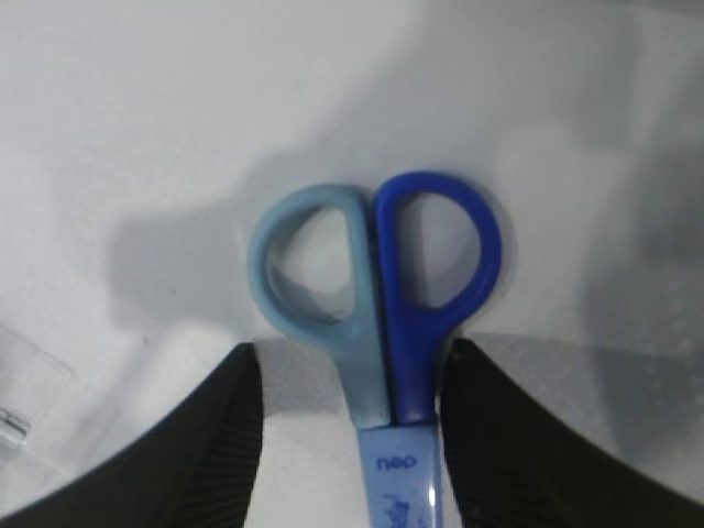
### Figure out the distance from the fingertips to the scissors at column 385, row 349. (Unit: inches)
0.4

